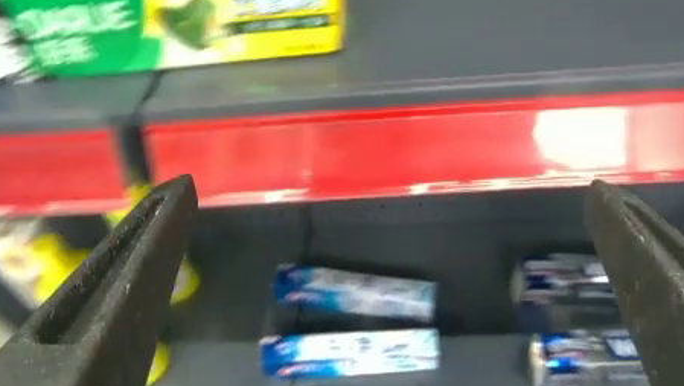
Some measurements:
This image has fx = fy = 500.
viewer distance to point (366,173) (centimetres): 24.7
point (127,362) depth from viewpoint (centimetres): 8.9
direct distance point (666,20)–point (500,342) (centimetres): 44.7
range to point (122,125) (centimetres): 26.1
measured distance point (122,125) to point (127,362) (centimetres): 19.8
